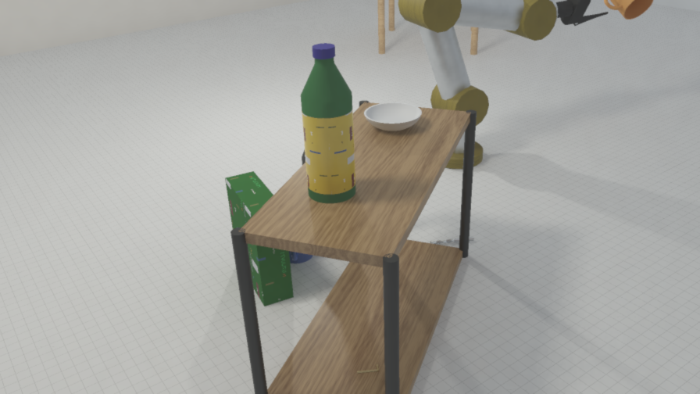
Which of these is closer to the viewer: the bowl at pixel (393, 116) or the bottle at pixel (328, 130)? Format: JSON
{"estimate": "bottle"}
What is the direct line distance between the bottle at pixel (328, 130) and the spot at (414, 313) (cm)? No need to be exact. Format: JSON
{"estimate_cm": 46}
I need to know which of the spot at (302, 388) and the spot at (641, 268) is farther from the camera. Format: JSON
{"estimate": "spot at (641, 268)"}
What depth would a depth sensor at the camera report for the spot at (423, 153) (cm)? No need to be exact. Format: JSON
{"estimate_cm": 104}
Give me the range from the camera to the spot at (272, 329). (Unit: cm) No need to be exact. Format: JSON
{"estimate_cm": 117}
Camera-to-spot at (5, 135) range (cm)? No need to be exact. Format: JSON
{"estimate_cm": 205}
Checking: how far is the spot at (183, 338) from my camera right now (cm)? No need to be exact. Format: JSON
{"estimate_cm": 115}
